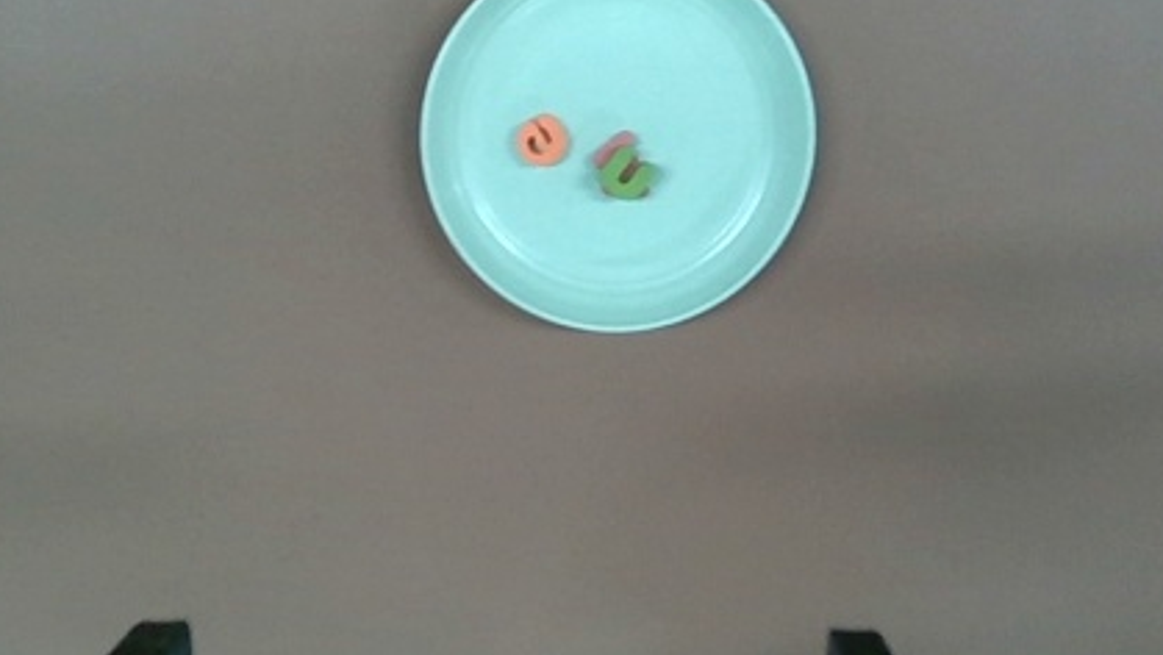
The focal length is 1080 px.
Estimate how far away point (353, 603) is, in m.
0.618
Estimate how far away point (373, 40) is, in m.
0.552
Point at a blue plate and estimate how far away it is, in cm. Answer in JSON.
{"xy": [642, 37], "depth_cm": 54.8}
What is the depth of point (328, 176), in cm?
56.6
